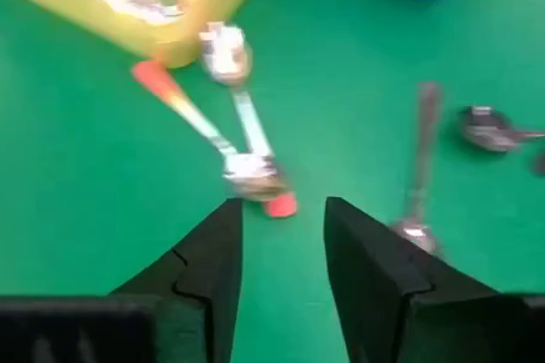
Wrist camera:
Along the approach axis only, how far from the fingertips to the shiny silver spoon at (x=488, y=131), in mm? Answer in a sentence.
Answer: The approach depth from the fingertips to the shiny silver spoon at (x=488, y=131) is about 183 millimeters.
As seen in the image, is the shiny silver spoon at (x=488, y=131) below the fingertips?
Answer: No.
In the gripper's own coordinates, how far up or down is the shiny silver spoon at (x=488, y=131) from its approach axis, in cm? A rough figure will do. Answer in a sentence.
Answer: In the gripper frame, the vertical correction needed to align with the shiny silver spoon at (x=488, y=131) is 4 centimeters down.
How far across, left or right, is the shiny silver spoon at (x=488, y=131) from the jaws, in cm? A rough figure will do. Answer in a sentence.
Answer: Centering the tool tip on the shiny silver spoon at (x=488, y=131) calls for a sideways translation of 17 centimeters right.
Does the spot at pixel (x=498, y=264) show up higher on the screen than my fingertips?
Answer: No.
